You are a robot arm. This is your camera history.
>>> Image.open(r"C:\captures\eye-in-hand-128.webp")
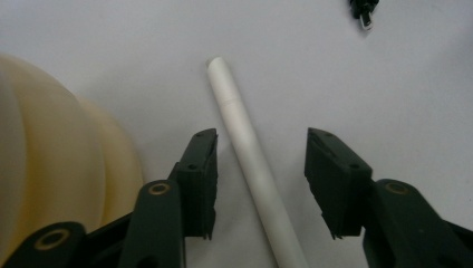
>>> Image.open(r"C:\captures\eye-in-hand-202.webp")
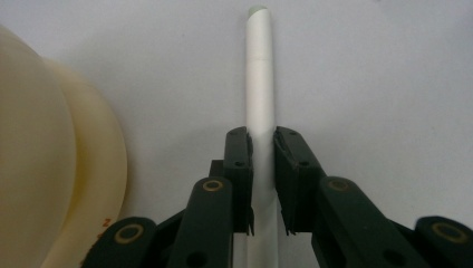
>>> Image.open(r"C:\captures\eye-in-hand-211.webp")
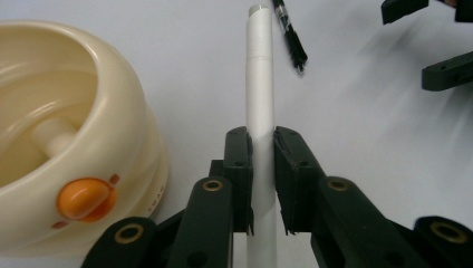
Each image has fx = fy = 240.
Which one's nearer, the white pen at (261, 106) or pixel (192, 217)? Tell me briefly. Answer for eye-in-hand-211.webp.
Pixel (192, 217) sits closer.
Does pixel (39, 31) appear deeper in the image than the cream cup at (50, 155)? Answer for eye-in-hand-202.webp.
yes
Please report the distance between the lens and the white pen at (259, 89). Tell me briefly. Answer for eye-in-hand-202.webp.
It's 3.8 inches away.
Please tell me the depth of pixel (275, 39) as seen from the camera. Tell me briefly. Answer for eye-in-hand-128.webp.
5.7 inches or so.
